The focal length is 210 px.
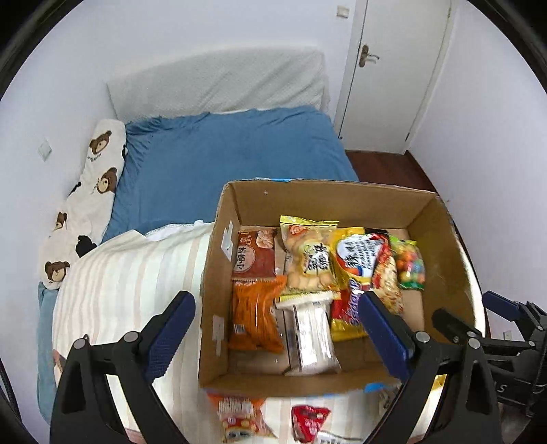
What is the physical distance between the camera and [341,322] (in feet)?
0.86

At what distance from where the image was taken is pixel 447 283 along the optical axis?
0.23 meters

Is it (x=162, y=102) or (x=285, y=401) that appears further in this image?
(x=162, y=102)

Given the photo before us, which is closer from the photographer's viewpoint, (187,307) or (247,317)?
(187,307)

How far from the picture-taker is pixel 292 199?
0.967 feet

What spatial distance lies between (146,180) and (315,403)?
3.568 feet

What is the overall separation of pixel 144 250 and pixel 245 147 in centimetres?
84.5

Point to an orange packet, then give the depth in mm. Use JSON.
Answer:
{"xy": [255, 314], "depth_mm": 255}

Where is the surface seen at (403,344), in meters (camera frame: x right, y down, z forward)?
(0.050, 0.043, 0.061)

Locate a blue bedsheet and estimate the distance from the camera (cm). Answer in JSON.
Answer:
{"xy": [232, 150], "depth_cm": 100.2}

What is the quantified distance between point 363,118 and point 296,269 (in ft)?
5.74

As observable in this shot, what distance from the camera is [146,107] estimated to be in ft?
3.51

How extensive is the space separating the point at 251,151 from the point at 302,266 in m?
0.86

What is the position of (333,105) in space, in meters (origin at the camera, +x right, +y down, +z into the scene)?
(0.462, -0.998, 1.392)

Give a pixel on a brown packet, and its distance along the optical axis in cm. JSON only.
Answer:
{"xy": [255, 254], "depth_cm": 31.0}

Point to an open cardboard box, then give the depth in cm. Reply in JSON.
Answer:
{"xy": [219, 239], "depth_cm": 25.2}

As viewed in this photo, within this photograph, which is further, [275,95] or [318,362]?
[275,95]

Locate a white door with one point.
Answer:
(393, 68)

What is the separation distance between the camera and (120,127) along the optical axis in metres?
0.93

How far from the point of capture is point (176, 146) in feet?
3.34

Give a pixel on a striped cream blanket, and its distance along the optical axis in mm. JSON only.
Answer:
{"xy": [130, 283], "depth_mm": 277}

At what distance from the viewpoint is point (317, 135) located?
3.474 feet

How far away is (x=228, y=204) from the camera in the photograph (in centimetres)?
27.6
